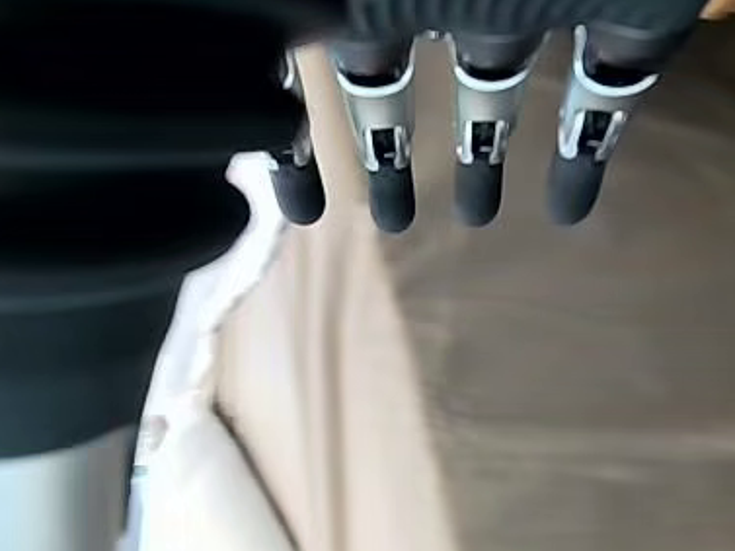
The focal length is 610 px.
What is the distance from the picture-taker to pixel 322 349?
396 mm

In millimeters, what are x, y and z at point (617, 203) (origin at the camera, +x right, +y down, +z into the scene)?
(167, -48, 412)

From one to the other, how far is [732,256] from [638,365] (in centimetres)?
12.1

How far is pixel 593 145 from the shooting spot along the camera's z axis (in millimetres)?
159

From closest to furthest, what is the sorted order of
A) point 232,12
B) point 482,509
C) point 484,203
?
point 232,12 → point 484,203 → point 482,509

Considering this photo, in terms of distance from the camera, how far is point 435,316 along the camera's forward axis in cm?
35.3

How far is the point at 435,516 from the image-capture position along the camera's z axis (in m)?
0.318

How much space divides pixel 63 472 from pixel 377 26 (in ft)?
0.210

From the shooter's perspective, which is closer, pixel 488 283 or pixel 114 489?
pixel 114 489

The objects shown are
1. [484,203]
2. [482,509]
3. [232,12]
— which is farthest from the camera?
[482,509]

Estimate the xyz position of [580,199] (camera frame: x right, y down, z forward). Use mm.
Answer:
(61, -22, 177)

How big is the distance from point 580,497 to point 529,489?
31 millimetres

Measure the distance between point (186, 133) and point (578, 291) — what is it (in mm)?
356

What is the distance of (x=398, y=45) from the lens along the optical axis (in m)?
0.140

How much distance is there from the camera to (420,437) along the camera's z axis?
331mm

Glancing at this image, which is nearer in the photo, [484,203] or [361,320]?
[484,203]

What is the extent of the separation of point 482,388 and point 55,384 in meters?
0.307

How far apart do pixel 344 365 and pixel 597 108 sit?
26.1 cm

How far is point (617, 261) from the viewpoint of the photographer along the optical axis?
39.6 centimetres

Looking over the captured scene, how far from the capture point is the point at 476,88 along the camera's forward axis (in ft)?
0.469

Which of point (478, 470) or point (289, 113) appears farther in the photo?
point (478, 470)

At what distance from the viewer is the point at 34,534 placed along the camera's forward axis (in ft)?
0.206

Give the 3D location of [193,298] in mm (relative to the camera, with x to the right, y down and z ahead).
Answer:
(-173, 24, 622)
